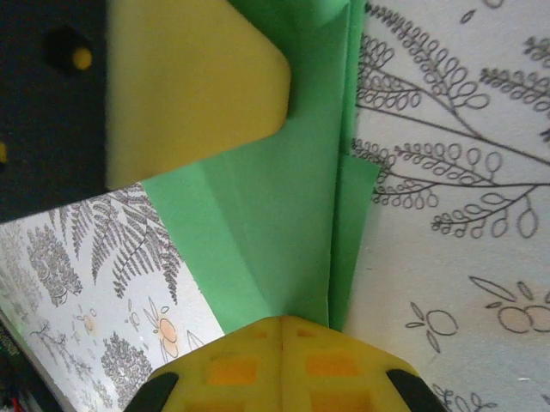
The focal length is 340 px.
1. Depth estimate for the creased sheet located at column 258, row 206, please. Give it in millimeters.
The camera is 86 mm from the creased sheet located at column 258, row 206.
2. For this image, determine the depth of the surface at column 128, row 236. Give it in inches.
Looks like 5.4 in.
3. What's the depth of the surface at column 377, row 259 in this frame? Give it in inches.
Maybe 2.9 in.
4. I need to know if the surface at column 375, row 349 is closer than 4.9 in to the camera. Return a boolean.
true
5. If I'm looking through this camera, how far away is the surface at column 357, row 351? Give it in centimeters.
Close to 7.0 cm.
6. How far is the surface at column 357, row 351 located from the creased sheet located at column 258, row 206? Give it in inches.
My estimate is 1.6 in.
